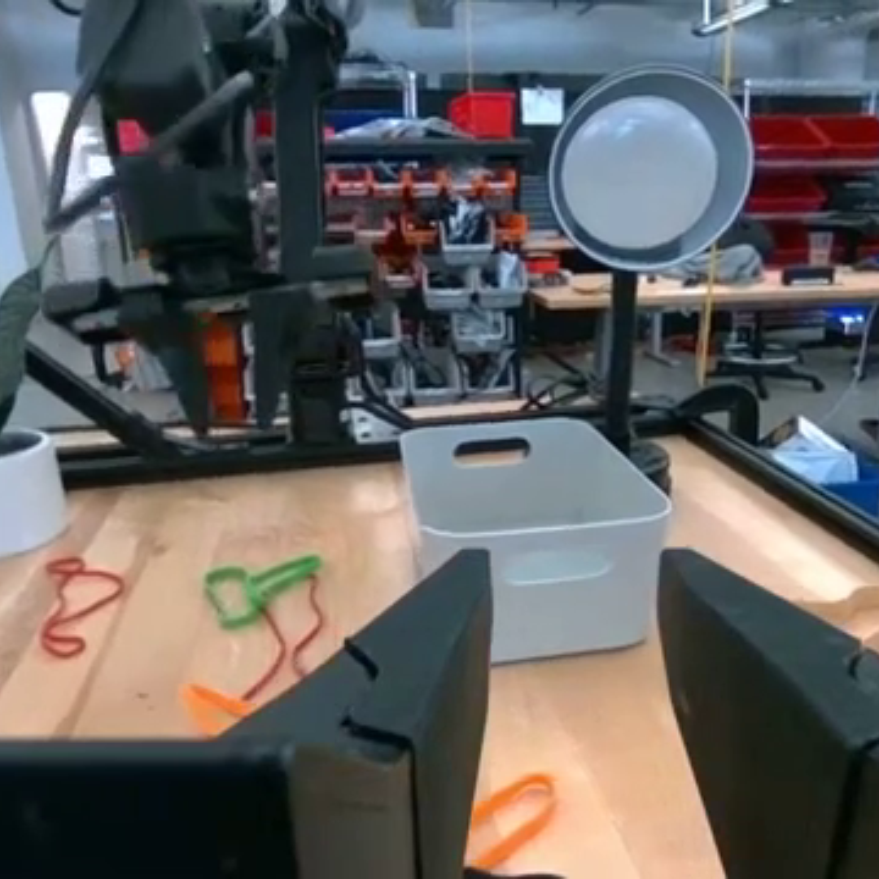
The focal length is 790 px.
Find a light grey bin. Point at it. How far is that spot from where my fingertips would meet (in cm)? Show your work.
Where the fingertips would meet: pixel (571, 581), depth ~ 10.9 cm
Light grey bin: pixel (499, 491), depth ~ 60.1 cm
Ahead = object depth - fingertip depth = 60.1 - 10.9 = 49.2 cm
Right of the fingertips ~ -0.7 cm
Down from the fingertips ~ 1.6 cm
Distance = sqrt(ahead**2 + right**2 + down**2) = sqrt(49.2**2 + (-0.7)**2 + 1.6**2) = 49.2 cm
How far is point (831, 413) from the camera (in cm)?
351.4
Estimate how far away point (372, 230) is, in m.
2.290
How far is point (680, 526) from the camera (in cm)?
59.8
